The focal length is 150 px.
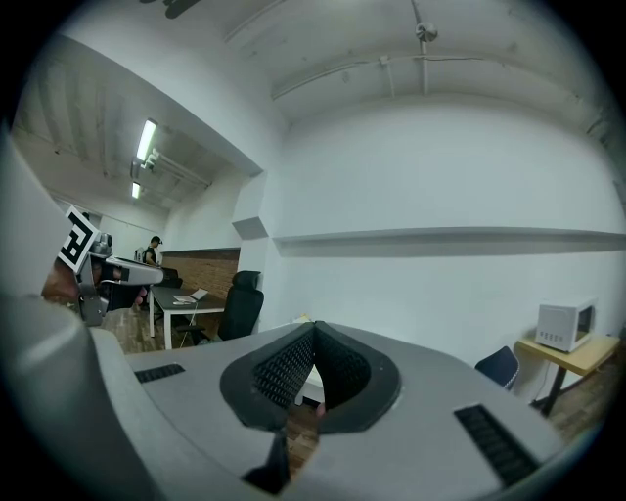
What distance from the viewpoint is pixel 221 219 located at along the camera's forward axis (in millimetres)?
1863

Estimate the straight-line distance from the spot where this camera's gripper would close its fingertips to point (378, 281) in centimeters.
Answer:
98.7

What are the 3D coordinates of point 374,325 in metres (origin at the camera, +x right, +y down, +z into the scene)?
(0.410, 0.508, 0.916)

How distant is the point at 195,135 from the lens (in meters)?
0.827

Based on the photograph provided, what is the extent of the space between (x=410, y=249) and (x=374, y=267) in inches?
11.20

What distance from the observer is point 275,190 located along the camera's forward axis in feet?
4.356

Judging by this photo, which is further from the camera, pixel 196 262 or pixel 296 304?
pixel 196 262

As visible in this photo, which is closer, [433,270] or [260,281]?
[433,270]

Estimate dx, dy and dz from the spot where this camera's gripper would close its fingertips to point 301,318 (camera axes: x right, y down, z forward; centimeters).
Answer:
(-8.7, 44.2, 92.7)

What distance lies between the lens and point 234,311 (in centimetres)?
107.7

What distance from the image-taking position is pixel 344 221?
1.001 m

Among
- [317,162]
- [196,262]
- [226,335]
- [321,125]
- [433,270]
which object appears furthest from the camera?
[196,262]

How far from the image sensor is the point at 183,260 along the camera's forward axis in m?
2.640

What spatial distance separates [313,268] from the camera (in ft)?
3.982

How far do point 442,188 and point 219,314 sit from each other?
2601 mm

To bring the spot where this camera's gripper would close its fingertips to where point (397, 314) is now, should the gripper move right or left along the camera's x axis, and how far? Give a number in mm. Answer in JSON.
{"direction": "right", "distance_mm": 559}

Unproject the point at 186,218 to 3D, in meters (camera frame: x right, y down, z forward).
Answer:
(-2.940, -0.752, 2.732)

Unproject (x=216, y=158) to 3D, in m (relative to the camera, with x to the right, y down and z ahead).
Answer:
(-1.818, -1.738, 2.187)

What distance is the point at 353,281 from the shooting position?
41.32 inches

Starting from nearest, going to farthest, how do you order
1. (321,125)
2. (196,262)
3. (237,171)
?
(321,125) → (237,171) → (196,262)

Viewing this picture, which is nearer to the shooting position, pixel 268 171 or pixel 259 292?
pixel 259 292

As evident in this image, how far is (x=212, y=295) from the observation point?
5.686 feet

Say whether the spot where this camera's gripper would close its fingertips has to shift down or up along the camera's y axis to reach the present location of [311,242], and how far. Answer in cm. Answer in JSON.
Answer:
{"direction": "up", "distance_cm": 13.3}

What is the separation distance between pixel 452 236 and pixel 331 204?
899mm

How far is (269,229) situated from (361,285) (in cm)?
88.7

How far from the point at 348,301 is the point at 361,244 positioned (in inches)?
17.20

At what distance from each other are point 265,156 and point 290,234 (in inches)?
34.87
